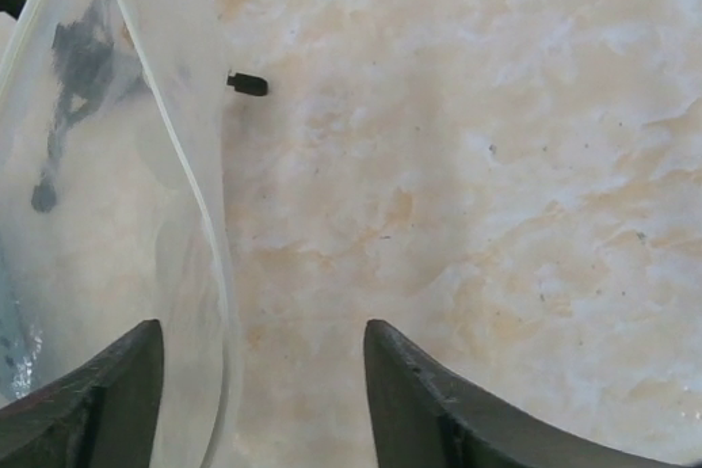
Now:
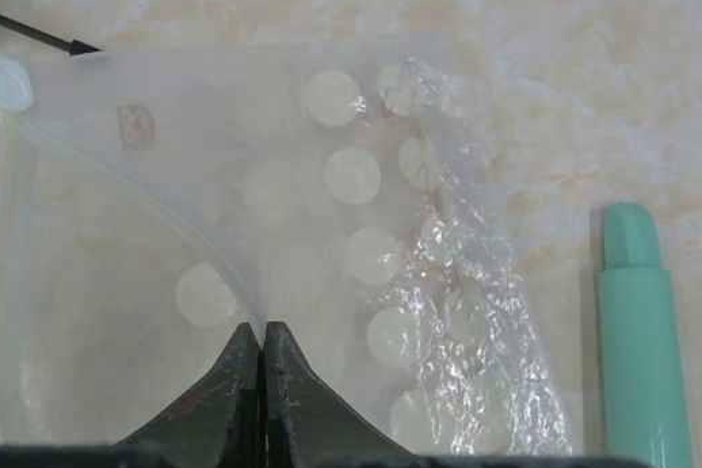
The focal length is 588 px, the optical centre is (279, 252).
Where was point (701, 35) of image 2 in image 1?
out of view
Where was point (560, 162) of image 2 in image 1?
out of view
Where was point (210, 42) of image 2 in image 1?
[360, 50]
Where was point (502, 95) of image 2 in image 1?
[693, 32]
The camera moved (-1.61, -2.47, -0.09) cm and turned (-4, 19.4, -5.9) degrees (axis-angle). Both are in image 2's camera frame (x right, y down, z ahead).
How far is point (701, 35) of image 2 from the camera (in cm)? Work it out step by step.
Match in image 1: out of view, so can't triangulate
Estimated depth ≈ 32.8 cm
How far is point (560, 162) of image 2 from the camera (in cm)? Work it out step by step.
Match in image 1: out of view, so can't triangulate
Estimated depth ≈ 32.0 cm
